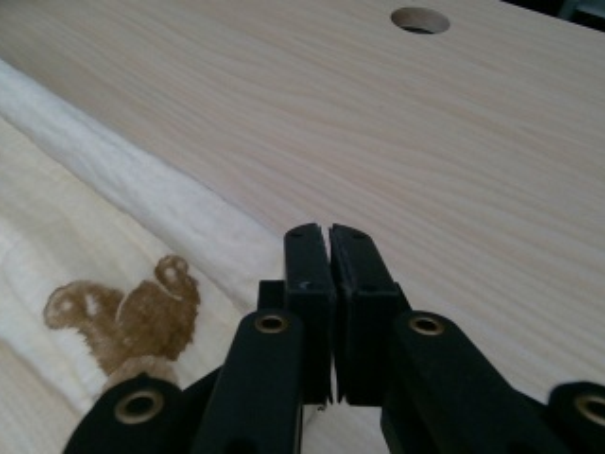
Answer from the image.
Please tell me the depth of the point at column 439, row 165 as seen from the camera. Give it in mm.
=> 236
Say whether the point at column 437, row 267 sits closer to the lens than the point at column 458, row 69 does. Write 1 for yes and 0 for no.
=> 1
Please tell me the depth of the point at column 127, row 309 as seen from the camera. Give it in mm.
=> 167
